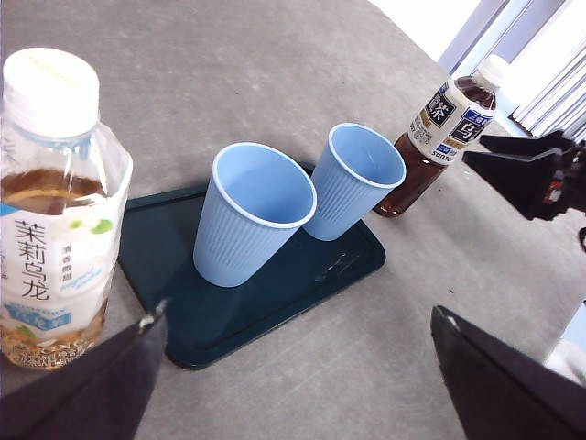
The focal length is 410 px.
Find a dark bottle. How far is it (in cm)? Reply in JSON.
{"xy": [439, 138], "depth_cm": 44.8}
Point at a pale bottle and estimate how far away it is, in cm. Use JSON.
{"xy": [50, 211], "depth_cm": 16.3}
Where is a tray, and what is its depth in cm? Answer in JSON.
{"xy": [275, 302], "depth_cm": 38.3}
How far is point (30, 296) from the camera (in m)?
0.20
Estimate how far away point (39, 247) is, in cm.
17.6
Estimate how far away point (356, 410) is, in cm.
35.4
